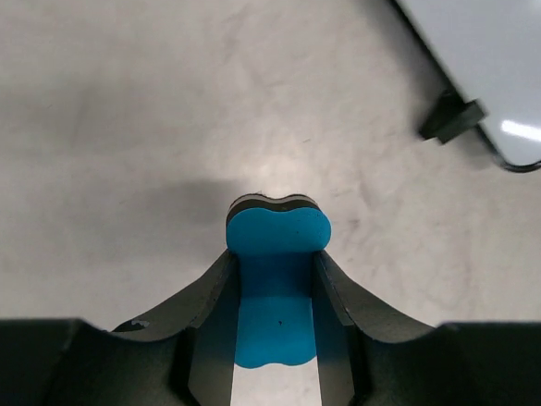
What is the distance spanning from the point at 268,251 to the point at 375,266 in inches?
5.37

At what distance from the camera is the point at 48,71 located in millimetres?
180

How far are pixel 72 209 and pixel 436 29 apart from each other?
22.0cm

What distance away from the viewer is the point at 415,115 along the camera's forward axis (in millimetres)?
240

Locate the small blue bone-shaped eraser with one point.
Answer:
[276, 291]

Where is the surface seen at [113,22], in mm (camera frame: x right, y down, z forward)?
(-79, -90, 185)

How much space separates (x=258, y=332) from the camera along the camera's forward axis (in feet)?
0.468

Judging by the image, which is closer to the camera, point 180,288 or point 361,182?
point 180,288

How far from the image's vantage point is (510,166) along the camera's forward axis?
0.233m

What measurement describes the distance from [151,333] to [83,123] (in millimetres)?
156

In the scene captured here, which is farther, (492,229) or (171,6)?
(492,229)

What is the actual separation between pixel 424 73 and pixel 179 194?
6.94 inches

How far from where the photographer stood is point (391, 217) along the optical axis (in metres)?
0.244

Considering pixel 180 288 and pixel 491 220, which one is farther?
pixel 491 220

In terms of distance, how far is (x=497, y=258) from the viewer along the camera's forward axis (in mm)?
275

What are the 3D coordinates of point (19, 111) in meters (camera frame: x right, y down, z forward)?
(-0.121, -0.044, 0.179)

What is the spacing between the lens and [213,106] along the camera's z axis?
203mm

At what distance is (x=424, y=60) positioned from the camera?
23.7cm
